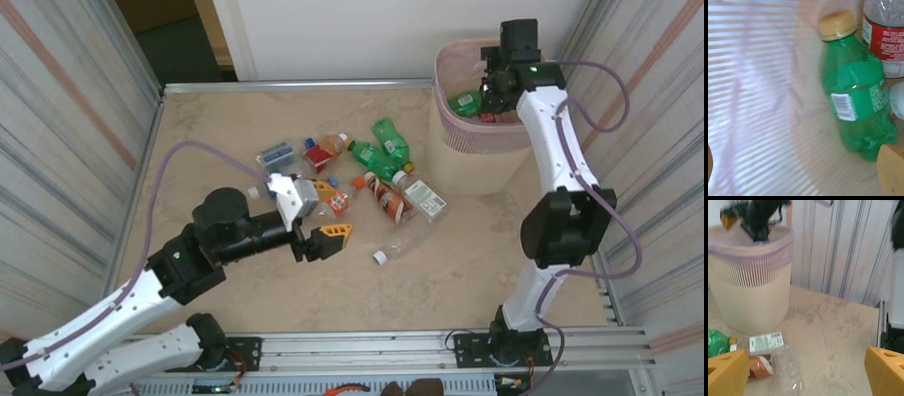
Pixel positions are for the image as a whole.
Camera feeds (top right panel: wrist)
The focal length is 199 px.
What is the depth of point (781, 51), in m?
0.174
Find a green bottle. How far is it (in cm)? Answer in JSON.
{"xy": [857, 104], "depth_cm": 17.5}
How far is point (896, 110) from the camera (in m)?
0.196
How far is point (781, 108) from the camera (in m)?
0.195
